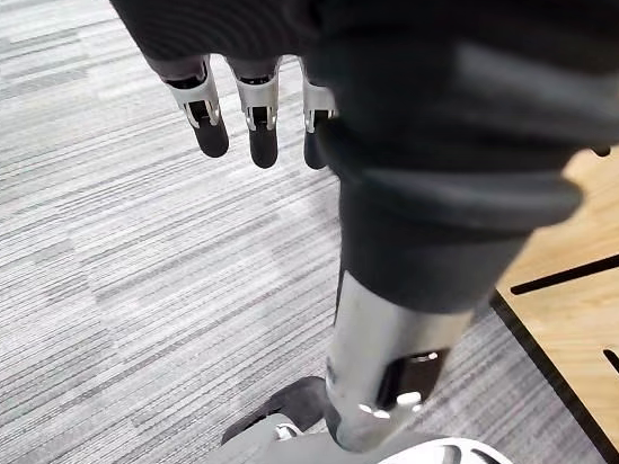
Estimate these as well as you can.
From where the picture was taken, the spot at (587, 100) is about 4.7cm away.
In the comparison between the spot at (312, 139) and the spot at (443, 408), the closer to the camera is the spot at (312, 139).
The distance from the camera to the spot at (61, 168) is 61.8cm.
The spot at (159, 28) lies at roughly 7.9cm from the camera.
